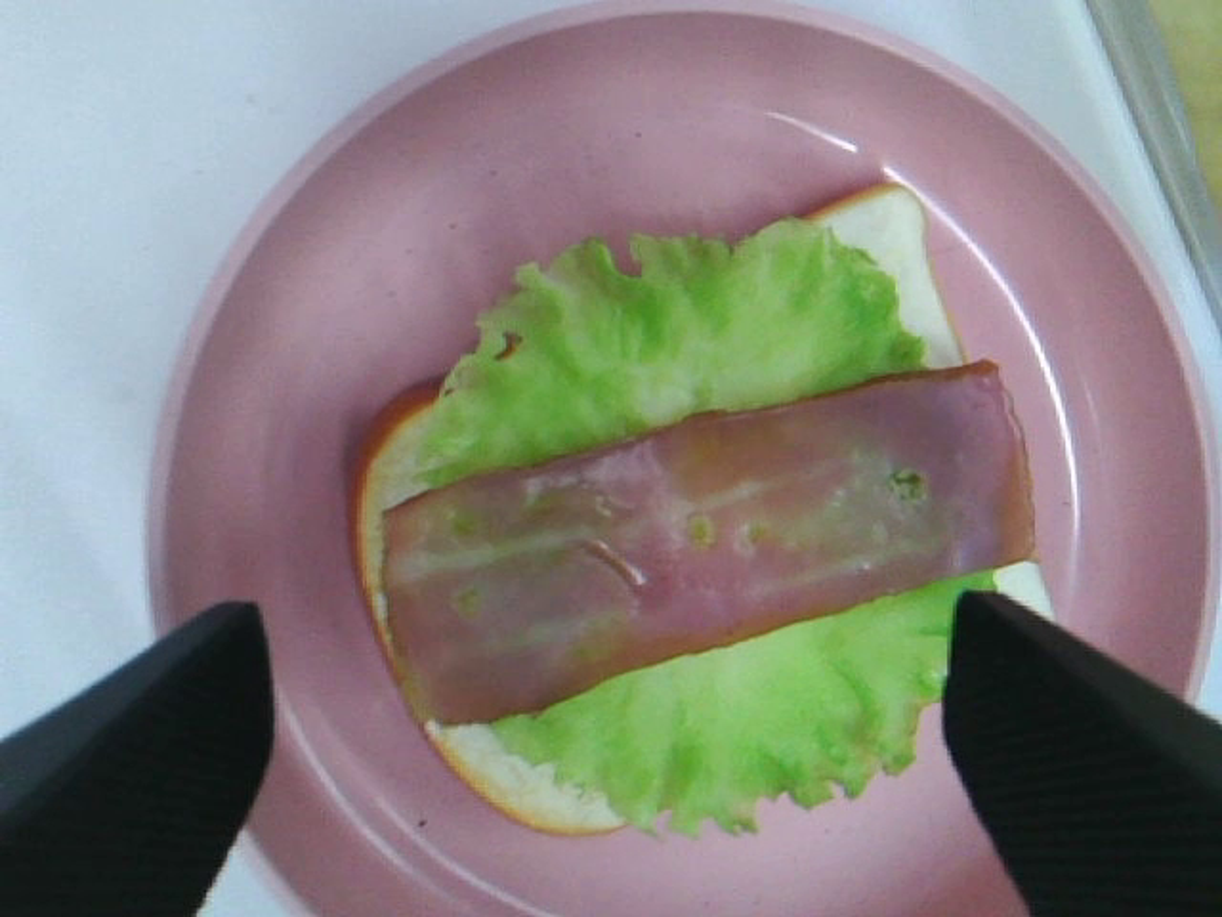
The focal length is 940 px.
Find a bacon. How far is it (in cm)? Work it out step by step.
Pixel: (707, 533)
Edge pixels: (390, 625), (1021, 451)
Span in the image = sqrt((1021 - 390)**2 + (625 - 451)**2) = 655 px
Actual span ~ 11.9 cm
Distance from the camera = focal length * actual span / span in the image = 940 * 11.9 / 655 = 17.1 cm
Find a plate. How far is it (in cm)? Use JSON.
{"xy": [604, 119], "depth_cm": 19.1}
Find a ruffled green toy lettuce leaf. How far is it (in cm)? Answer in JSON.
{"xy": [596, 354], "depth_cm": 17.7}
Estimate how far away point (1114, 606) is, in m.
0.214
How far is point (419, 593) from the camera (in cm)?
17.0
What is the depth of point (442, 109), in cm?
17.6
